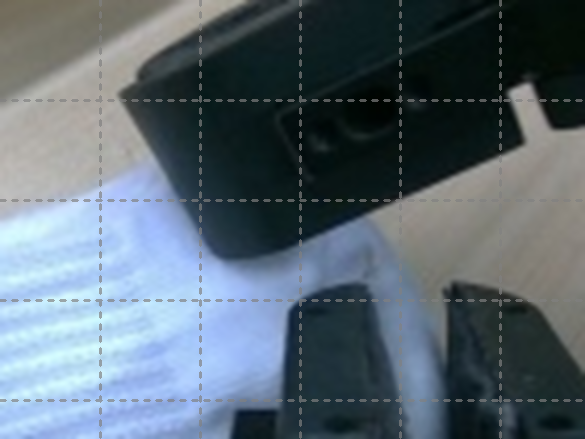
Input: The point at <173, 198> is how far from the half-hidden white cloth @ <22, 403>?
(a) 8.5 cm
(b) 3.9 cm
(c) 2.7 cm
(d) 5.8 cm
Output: (c) 2.7 cm
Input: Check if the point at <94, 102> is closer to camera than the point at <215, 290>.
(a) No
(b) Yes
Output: (a) No
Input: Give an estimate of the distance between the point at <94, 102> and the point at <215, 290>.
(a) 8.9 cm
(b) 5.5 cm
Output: (a) 8.9 cm
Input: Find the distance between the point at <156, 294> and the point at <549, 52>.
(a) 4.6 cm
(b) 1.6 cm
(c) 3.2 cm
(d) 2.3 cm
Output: (a) 4.6 cm
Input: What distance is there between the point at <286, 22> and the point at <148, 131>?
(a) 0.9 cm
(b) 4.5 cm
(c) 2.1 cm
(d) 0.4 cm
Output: (c) 2.1 cm
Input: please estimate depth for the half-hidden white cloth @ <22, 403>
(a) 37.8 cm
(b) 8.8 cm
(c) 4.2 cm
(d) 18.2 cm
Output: (b) 8.8 cm
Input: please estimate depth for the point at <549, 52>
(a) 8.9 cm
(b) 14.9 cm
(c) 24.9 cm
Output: (a) 8.9 cm
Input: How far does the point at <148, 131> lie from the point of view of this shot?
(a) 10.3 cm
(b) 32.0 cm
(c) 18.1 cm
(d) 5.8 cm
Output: (a) 10.3 cm
